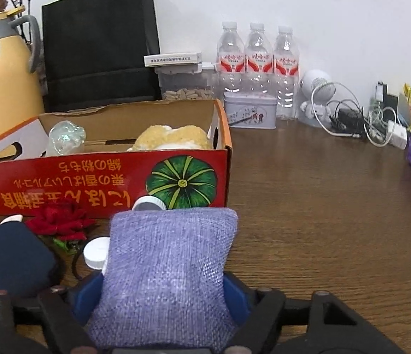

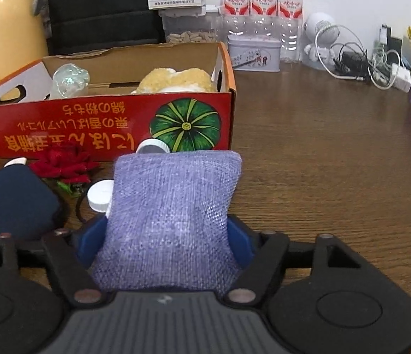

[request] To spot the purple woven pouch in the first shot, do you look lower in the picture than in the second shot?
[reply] yes
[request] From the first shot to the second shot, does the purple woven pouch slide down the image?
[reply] no
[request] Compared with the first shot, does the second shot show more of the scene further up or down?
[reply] down
